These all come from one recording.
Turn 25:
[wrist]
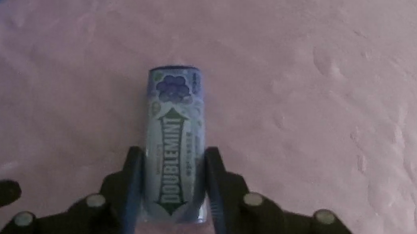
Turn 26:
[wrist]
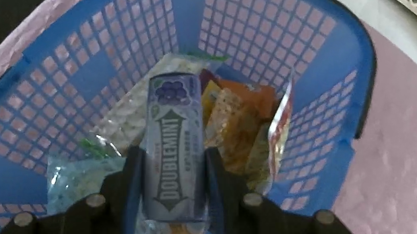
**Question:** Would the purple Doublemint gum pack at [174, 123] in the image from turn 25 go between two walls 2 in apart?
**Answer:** Yes

